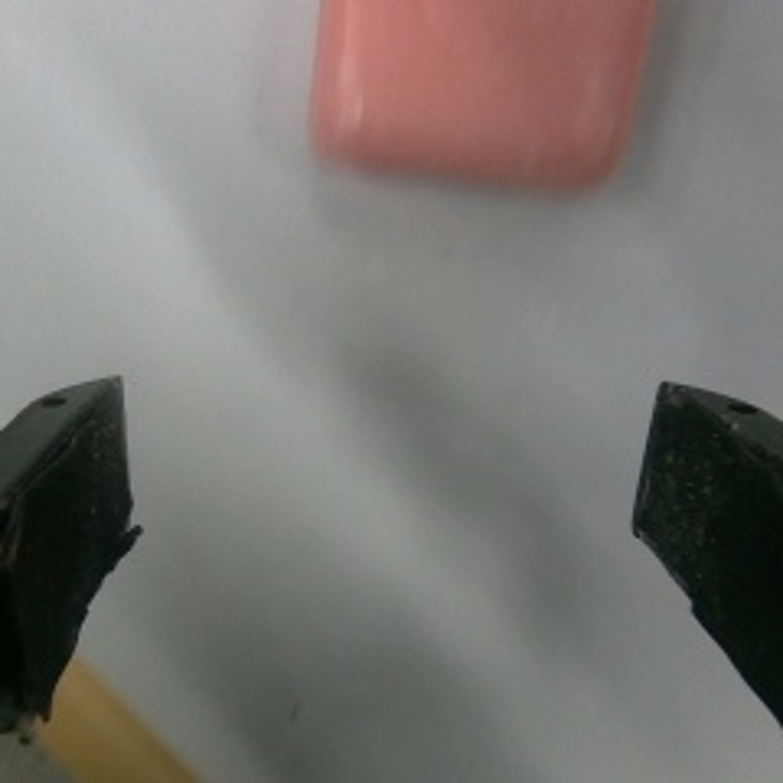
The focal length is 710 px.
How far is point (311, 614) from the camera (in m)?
0.175
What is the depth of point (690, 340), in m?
0.150
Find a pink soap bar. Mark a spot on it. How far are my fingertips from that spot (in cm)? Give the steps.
Where the fingertips would meet: at (368, 432), depth: about 11.2 cm
Pink soap bar: at (468, 89), depth: about 11.2 cm
Forward = object depth - fingertip depth = 11.2 - 11.2 = 0.0 cm
Right of the fingertips: about 1.6 cm
Down from the fingertips: about -5.4 cm
Total distance = sqrt(forward^2 + right^2 + down^2) = sqrt(0.0^2 + 1.6^2 + (-5.4)^2) = 5.6 cm
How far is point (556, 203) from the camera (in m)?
0.144
